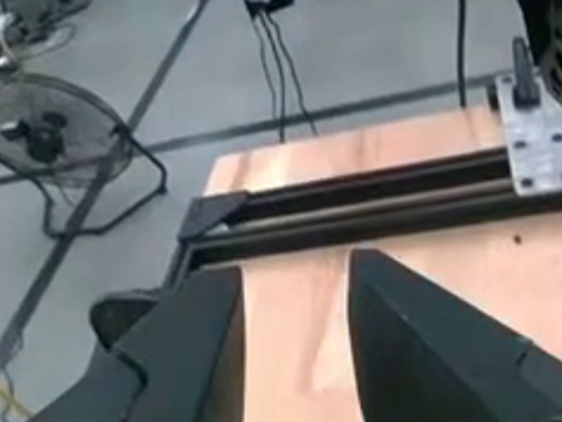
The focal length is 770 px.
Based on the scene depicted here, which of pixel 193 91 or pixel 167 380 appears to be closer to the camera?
pixel 167 380

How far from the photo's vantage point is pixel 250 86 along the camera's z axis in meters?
2.928

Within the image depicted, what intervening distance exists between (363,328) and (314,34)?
10.250 feet

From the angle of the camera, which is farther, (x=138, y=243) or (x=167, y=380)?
(x=138, y=243)

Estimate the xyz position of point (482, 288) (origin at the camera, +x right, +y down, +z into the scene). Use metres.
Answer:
(0.143, 0.054, 0.574)

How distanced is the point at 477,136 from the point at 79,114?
5.981 ft

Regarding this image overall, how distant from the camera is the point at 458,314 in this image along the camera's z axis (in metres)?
0.086

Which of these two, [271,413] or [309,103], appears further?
[309,103]

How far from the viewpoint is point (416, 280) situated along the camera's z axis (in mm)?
96

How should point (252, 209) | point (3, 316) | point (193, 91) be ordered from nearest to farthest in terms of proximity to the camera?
1. point (252, 209)
2. point (3, 316)
3. point (193, 91)

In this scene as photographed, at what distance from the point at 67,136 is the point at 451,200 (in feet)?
6.337

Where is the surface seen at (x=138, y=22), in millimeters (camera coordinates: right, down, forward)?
(-754, -993, 3931)

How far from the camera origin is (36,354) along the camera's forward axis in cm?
205.6

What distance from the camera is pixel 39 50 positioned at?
4.077m

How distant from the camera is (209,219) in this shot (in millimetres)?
718

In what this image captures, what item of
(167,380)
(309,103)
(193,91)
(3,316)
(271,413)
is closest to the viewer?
(167,380)

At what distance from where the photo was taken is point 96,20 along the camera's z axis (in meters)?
4.207

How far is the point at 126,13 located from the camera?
4.140 metres

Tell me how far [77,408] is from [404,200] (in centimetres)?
60.9

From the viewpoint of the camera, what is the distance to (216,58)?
3240 millimetres

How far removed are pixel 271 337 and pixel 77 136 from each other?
1907 mm

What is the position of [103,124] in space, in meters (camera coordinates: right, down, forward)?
(-0.554, -0.268, 2.328)
